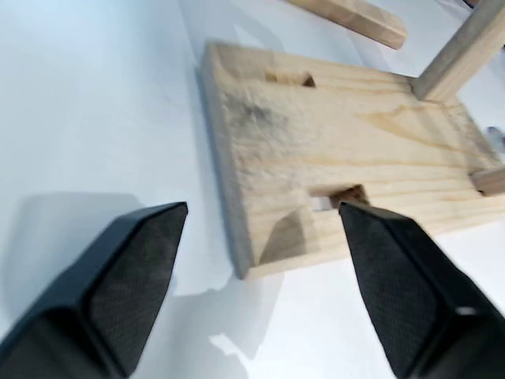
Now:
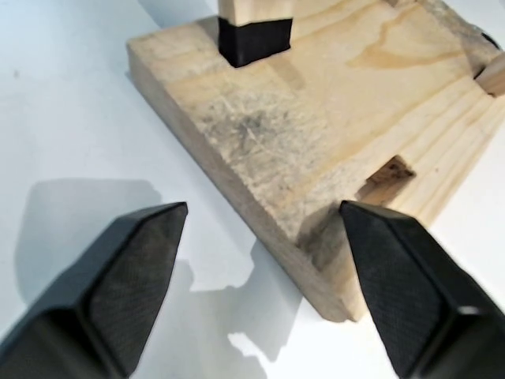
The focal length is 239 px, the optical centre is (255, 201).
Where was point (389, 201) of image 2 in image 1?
hidden
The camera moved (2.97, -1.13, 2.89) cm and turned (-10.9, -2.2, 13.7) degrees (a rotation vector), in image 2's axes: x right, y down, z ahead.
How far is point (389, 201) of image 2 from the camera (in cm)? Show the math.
In image 1: hidden, so can't triangulate
Estimated depth ≈ 11.3 cm
